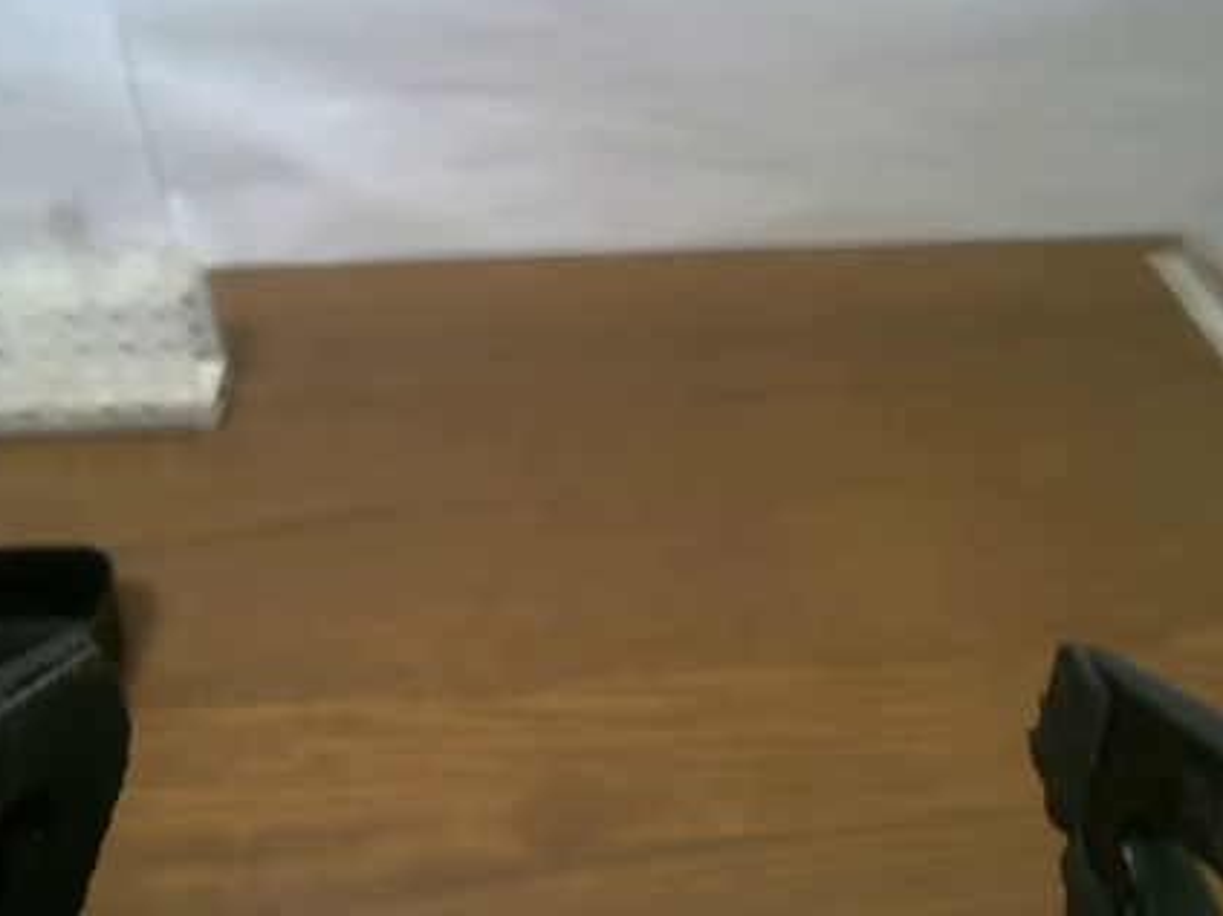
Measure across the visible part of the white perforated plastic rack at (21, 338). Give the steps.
Actual size ~ 10.1 cm
Opposite edges: (17, 251), (27, 433)
Size in pixels = sqrt((27 - 17)**2 + (433 - 251)**2) = 182 px
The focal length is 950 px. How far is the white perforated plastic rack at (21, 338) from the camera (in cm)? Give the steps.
Depth = focal length * actual size / size in pixels = 950 * 10.1 / 182 = 52.7 cm
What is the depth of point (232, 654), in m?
0.409
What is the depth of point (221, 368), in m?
0.540
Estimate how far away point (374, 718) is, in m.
0.385
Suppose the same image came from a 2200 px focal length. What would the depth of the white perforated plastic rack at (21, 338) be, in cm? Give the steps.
Depth = focal length * actual size / size in pixels = 2200 * 10.1 / 182 = 122.1 cm
